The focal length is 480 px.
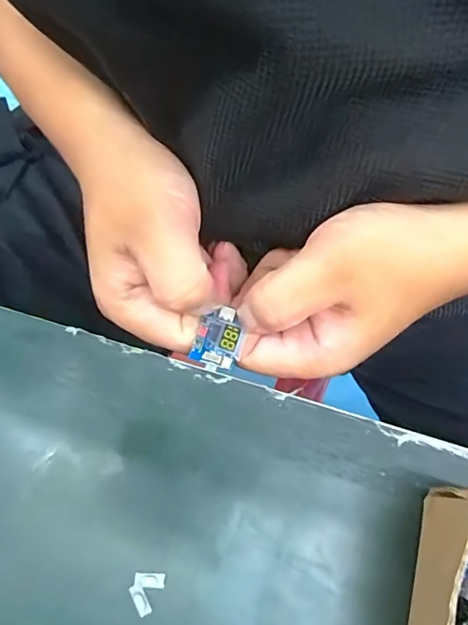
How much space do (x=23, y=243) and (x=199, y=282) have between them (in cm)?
15.9

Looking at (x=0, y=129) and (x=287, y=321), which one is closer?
(x=287, y=321)

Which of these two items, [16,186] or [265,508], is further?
[16,186]

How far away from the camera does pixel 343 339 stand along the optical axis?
214 mm

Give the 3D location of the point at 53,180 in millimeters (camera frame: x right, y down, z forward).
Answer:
(-126, -92, 336)

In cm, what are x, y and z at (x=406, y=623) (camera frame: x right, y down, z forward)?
(6.8, 12.3, 18.8)

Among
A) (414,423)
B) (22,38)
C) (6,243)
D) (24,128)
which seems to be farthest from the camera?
(414,423)

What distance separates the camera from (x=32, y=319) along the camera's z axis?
0.226 meters

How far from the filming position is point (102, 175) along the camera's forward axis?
0.760 feet

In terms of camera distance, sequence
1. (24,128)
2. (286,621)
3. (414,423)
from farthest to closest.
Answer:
(414,423), (24,128), (286,621)

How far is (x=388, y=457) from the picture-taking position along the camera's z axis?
21.3cm

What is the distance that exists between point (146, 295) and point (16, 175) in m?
0.174

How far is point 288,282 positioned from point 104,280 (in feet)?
0.298

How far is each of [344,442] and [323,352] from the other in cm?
4.1

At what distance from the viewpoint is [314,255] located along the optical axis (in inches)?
8.07

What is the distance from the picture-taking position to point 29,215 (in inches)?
12.66

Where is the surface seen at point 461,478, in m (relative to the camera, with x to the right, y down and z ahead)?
(0.100, 0.073, 0.211)

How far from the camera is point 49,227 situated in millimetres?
320

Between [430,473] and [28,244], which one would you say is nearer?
[430,473]

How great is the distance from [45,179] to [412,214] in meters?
0.247

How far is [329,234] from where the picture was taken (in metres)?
0.210

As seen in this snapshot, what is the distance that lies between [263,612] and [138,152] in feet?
0.676

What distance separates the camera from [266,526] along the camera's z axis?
0.201 meters
